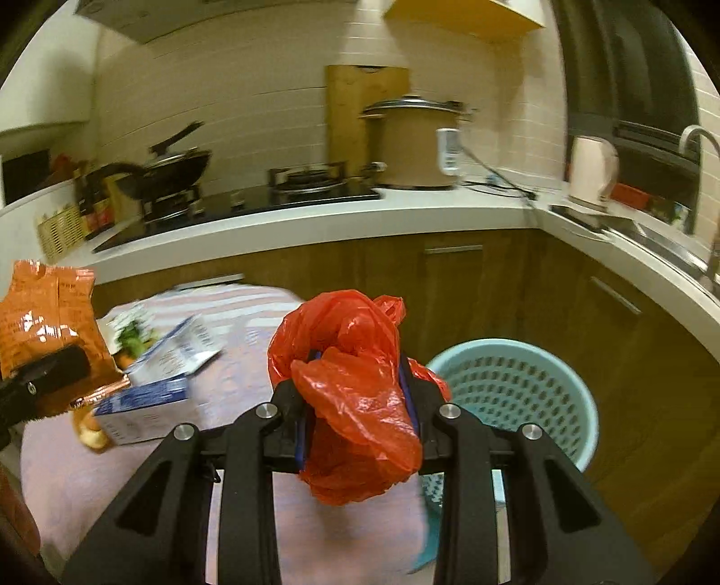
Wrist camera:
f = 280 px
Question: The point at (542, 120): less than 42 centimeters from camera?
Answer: no

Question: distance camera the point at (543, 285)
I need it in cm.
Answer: 57.4

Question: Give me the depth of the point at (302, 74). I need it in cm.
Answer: 74.7

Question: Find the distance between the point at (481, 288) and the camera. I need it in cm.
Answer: 62.6

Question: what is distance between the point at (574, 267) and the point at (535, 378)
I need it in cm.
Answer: 28.4

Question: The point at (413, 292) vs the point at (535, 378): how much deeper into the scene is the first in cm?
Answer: 21.6

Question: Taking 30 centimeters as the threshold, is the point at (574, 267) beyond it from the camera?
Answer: yes

